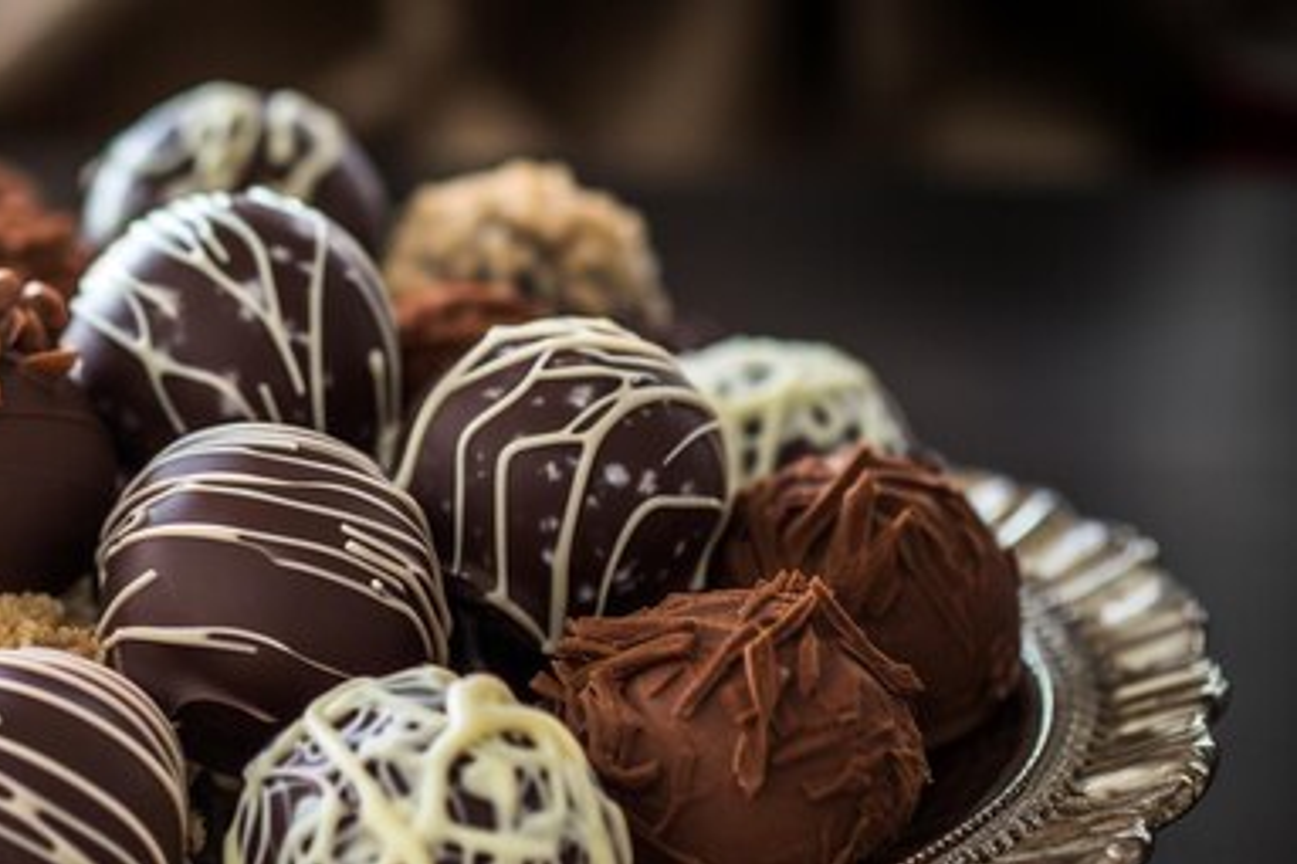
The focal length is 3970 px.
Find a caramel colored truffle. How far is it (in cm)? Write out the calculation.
Location: (743, 740)
Edges: (557, 652), (912, 814)
Apparent size = √((912 − 557)² + (814 − 652)²) = 390 px
Physical size ≈ 3.1 cm
Depth = focal length × physical size ÷ apparent size = 3970 × 3.1 ÷ 390 = 31.6 cm
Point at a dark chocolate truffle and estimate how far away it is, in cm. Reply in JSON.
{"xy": [418, 841], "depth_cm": 30.3}
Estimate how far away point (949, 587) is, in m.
0.348
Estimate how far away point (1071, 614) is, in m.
0.382
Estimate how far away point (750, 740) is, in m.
0.317
